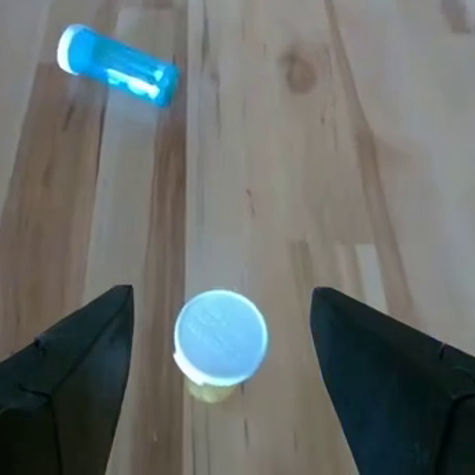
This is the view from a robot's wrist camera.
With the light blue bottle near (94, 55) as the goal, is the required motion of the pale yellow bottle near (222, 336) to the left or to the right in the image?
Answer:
left
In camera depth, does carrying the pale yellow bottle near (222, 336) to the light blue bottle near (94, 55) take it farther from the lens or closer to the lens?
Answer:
farther
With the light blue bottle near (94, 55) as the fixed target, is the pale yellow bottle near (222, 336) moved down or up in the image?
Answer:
up
